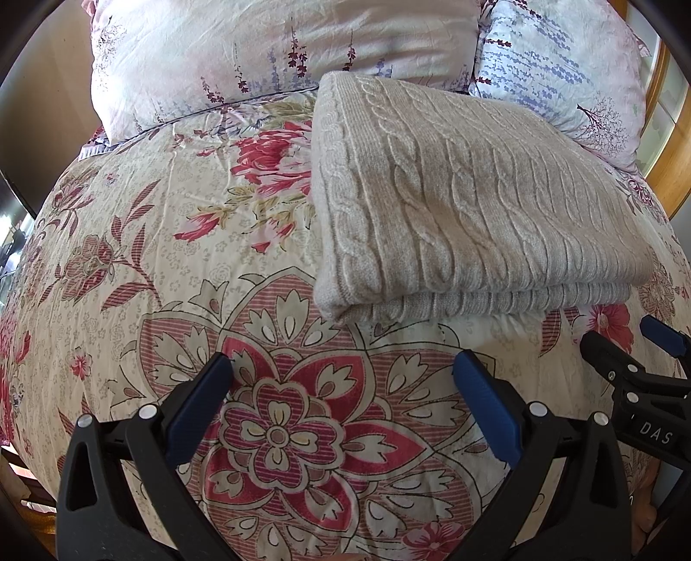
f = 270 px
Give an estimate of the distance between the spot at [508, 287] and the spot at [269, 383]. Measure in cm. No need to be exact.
The distance is about 11 cm.

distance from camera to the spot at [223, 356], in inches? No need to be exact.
The camera is 4 in from the spot at [223, 356].

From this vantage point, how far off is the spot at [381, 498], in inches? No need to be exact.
About 3 in from the camera.

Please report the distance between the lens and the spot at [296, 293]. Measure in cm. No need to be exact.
About 13 cm from the camera.

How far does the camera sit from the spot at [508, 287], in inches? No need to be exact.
I'd say 4 in.

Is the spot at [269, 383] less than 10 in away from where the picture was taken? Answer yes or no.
Yes

